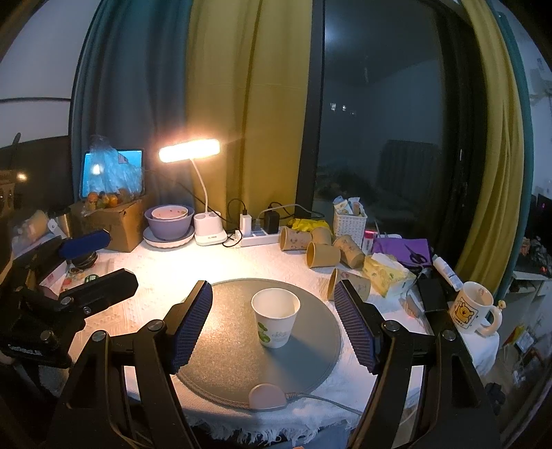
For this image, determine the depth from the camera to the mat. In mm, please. about 279 mm
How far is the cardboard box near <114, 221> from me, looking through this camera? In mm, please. about 479 mm
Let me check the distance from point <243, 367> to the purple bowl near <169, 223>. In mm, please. about 452 mm
